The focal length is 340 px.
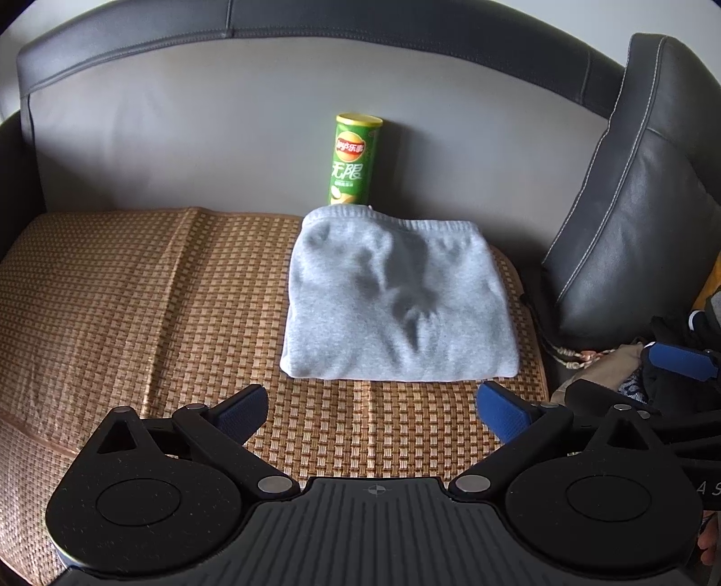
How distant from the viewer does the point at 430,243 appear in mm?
504

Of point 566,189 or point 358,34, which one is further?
point 566,189

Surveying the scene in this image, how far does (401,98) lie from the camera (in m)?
0.463

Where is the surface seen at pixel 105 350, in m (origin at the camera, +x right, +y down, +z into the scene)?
(-0.379, 0.057, 0.358)

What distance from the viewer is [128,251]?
0.464 metres

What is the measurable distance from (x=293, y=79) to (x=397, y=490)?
566 millimetres

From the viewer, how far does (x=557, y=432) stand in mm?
78

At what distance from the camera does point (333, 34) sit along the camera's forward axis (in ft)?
1.262

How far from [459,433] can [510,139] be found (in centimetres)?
48.5

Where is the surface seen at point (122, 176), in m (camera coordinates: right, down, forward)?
(-0.519, -0.276, 0.506)

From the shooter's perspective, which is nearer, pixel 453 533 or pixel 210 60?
pixel 453 533

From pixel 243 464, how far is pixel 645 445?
10.4 cm

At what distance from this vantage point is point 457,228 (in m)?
0.526

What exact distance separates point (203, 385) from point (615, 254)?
64.1 centimetres

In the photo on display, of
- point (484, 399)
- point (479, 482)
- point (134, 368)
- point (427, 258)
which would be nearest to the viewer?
point (479, 482)

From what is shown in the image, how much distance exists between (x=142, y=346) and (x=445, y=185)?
55.9 centimetres

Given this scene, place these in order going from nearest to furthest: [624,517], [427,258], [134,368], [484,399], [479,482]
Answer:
[624,517], [479,482], [484,399], [134,368], [427,258]

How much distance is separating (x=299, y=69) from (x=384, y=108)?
0.155 meters

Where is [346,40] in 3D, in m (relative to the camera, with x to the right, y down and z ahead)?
(-0.042, -0.415, 0.394)

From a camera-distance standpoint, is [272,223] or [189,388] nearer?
[189,388]

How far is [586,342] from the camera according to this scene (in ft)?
1.700

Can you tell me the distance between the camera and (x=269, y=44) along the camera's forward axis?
38.6 cm

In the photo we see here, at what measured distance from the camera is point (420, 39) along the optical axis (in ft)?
1.286
